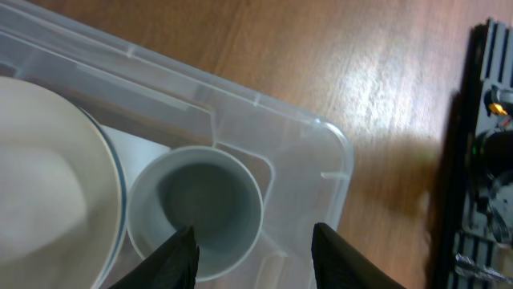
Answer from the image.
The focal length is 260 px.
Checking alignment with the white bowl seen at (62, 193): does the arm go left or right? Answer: Left.
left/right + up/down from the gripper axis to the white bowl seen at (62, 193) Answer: The gripper should go 17.5 cm to the left and 6.9 cm down.
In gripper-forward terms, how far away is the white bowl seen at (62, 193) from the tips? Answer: I'd say 11.8 cm.
